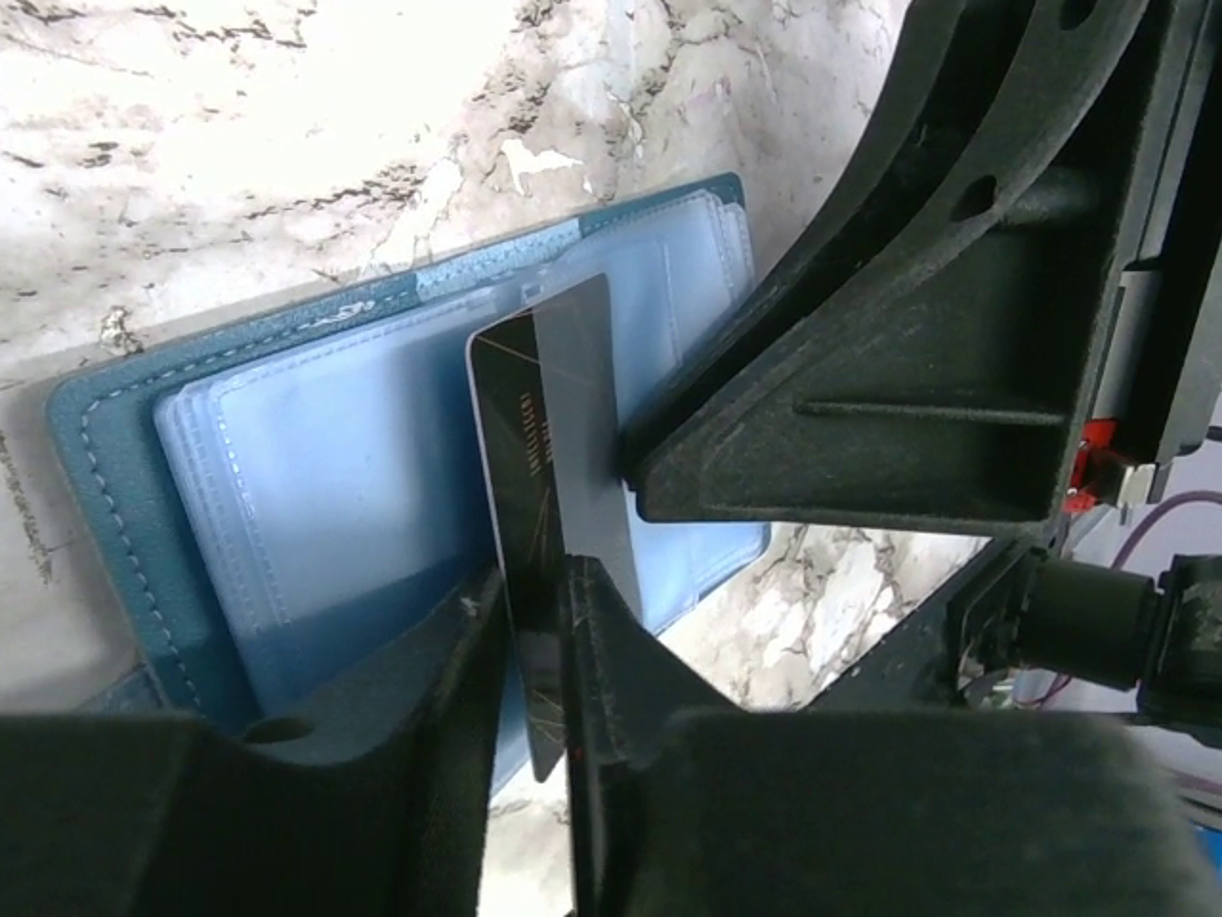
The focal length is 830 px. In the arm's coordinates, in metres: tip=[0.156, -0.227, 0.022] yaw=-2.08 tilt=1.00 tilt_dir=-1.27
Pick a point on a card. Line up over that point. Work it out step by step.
Card: pixel (541, 354)
Spot straight below the gripper: (528, 570)
Gap right in the picture: about 0.006 m
Gap up in the picture: about 0.039 m
Picture right, in the arm's axes = (cos(yaw), sin(yaw)) = (cos(-2.08), sin(-2.08)) = (-0.487, -0.873)
Picture up, in the arm's axes = (-sin(yaw), cos(yaw)) = (0.873, -0.487)
Move = gap right * picture right + gap up * picture up = 0.006 * (-0.487, -0.873) + 0.039 * (0.873, -0.487) = (0.031, -0.024) m
Target = tip + move = (0.156, -0.227) + (0.031, -0.024) = (0.187, -0.251) m
Length of the move = sqrt(0.031^2 + (-0.024)^2) = 0.039 m
Lined up before moving (within 0.02 m)? 0.039 >= 0.02, so no
